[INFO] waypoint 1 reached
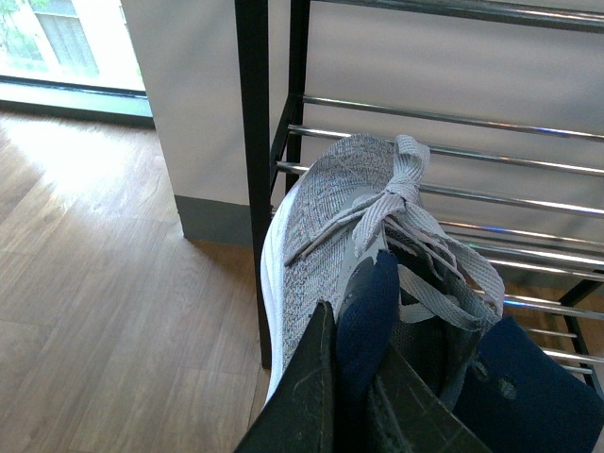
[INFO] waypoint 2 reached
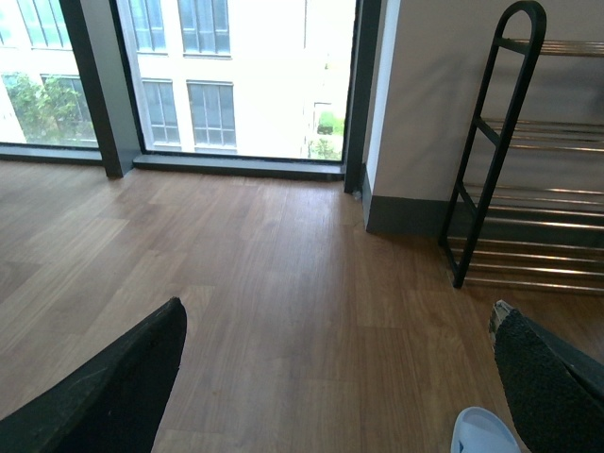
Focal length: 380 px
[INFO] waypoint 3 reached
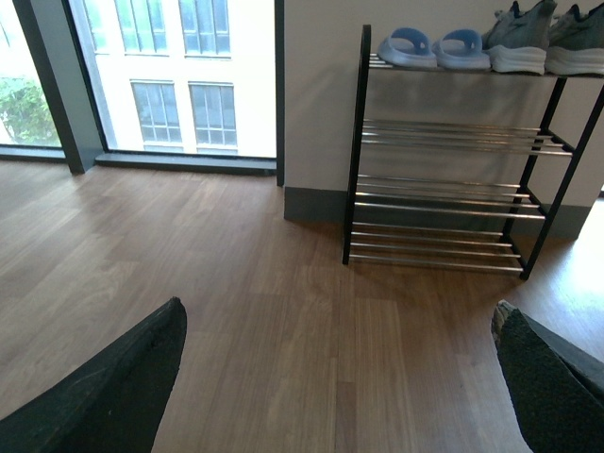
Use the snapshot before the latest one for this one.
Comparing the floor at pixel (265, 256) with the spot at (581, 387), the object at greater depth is the floor at pixel (265, 256).
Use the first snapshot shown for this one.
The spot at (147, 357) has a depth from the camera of 601 millimetres.
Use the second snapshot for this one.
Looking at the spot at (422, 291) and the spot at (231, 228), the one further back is the spot at (231, 228).
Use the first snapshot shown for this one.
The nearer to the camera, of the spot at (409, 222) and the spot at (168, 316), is the spot at (409, 222).
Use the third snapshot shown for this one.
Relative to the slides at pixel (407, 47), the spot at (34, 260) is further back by 227 millimetres.
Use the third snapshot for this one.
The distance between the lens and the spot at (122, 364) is 73 millimetres.
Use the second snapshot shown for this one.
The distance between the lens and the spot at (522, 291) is 861 millimetres.
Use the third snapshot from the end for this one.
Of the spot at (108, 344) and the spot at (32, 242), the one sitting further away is the spot at (32, 242).
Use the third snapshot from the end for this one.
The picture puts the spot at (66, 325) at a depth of 628 millimetres.
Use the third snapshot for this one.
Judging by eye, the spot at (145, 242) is 1111 millimetres from the camera.
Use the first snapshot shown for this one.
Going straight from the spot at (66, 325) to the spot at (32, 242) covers 224 millimetres.
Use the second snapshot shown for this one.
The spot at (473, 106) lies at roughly 882 millimetres from the camera.
